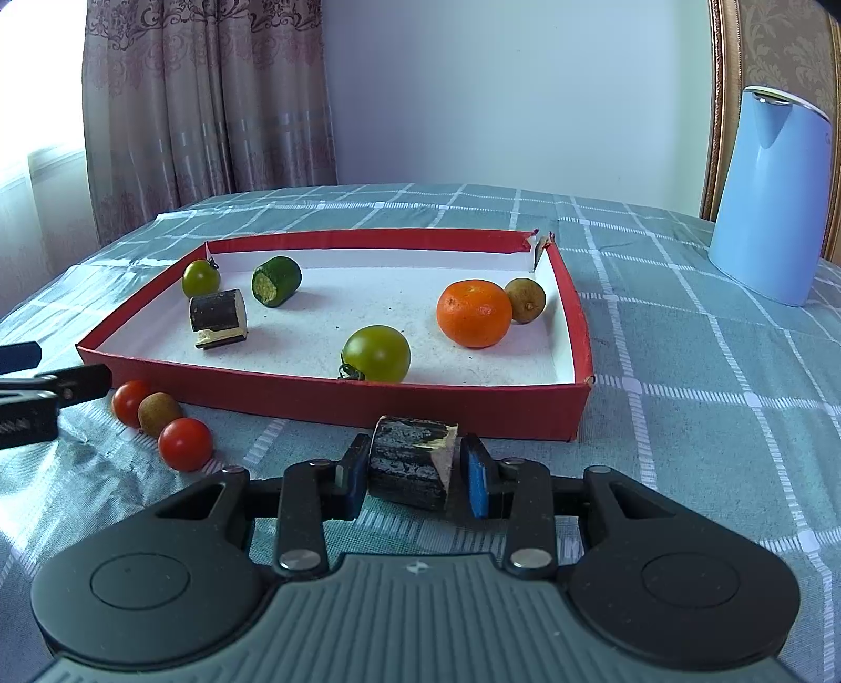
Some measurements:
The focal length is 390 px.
Input: How wide do my fingers need to spread to hold the smooth orange?
Options: 4.4 cm | 2.5 cm
Output: 4.4 cm
Input: Give me the depth of the smooth orange.
Options: 11.1 cm | 5.7 cm | 21.8 cm
Output: 21.8 cm
Input: dist the smooth orange at (474, 309) to the dull brown round fruit at (526, 295)?
Options: 4.5 cm | 16.9 cm | 8.7 cm
Output: 4.5 cm
